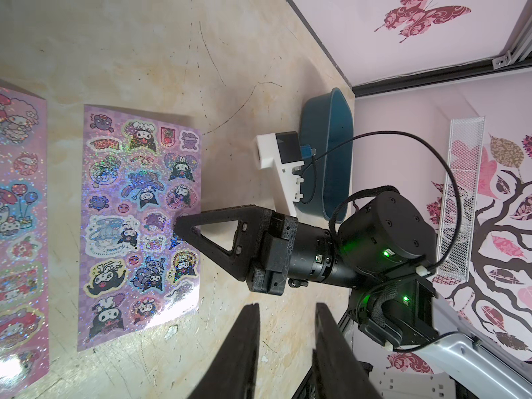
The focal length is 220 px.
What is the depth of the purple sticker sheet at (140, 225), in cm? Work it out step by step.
Actual span: about 17.3 cm
Edges: (138, 330), (144, 118)
Apparent span = sqrt((144 - 138)^2 + (330 - 118)^2) = 212 px
Distance = focal length * actual span / apparent span = 220 * 17.3 / 212 = 18.0 cm
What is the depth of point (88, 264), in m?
0.163
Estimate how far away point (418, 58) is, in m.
0.649
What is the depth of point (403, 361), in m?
0.782
